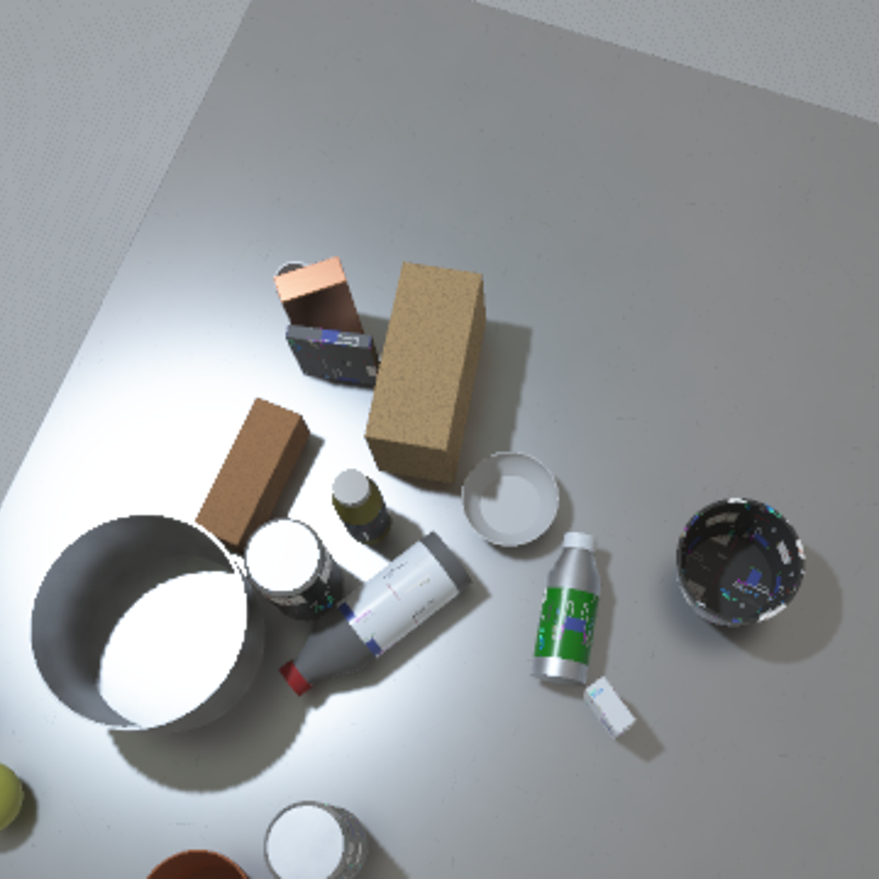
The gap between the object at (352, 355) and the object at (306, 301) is 7 millimetres.
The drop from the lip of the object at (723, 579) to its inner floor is 76 millimetres.
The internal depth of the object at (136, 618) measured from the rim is 116 millimetres.
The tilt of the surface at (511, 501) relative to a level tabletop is 0 deg.
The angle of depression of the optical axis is 72 deg.
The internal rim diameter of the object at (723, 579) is 99 millimetres.
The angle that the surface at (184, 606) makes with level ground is 0 deg.
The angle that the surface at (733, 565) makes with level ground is 0 deg.
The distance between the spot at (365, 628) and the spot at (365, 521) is 91 millimetres.
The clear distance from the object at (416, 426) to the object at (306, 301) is 40 millimetres.
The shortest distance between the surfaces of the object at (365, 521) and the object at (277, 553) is 25 millimetres.
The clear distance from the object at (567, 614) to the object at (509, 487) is 15 millimetres.
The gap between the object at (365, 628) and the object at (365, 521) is 29 millimetres.
